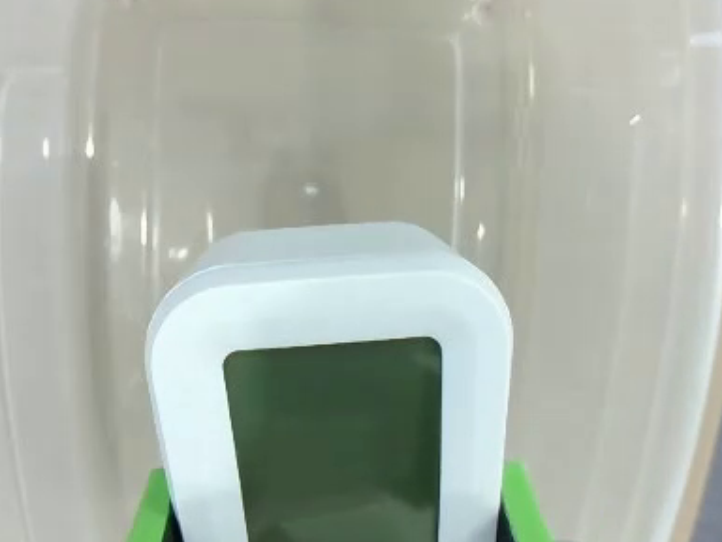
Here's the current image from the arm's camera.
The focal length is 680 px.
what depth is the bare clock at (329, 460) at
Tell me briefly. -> Measured from the camera, the bare clock at (329, 460) is 119 millimetres away.
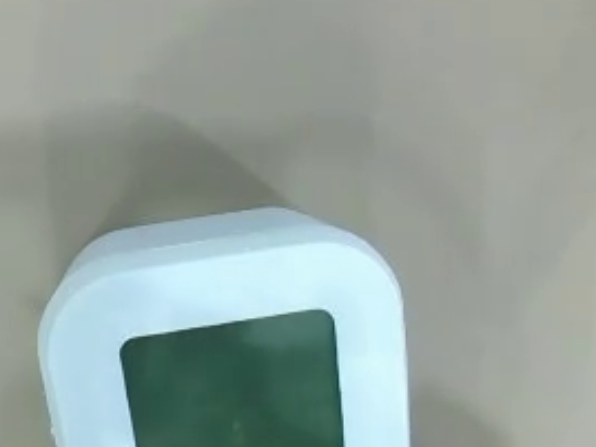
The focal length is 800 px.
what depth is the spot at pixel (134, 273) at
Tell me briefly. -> Measured from the camera, the spot at pixel (134, 273) is 141 millimetres away.
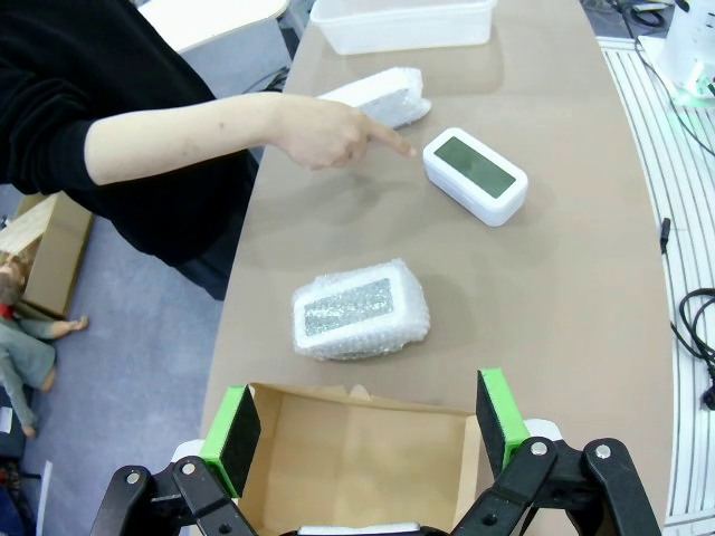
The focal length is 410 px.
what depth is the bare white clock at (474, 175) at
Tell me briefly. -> Measured from the camera, the bare white clock at (474, 175) is 480 millimetres away.
